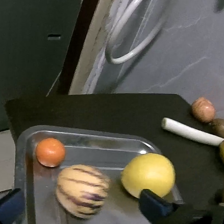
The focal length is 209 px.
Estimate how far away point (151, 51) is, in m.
0.611
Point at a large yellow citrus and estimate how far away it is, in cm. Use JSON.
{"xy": [148, 178], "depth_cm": 21.9}
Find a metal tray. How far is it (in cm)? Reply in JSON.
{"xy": [96, 137], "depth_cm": 28.8}
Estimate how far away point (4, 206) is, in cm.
11.0
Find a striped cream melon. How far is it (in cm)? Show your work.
Position in the image: (82, 190)
Edge pixels: (56, 185), (107, 197)
Apparent size = sqrt((107 - 56)^2 + (197 - 185)^2) = 52 px
Actual size: about 4.7 cm
Distance = focal length * actual size / apparent size = 209 * 4.7 / 52 = 18.9 cm
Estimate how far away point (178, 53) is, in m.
0.527
